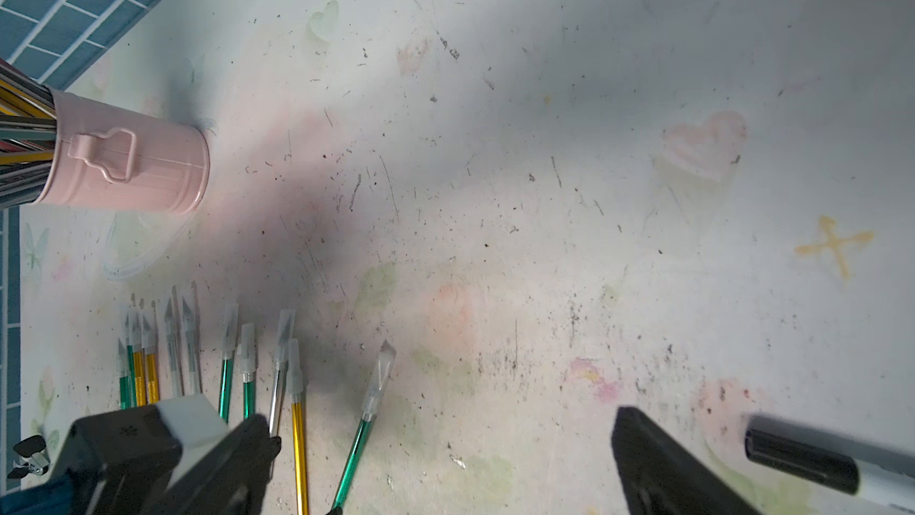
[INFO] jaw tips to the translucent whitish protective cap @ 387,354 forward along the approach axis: 0.137 m
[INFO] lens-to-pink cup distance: 0.317 m
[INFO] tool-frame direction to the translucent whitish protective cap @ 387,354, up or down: down
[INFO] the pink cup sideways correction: left by 0.268 m
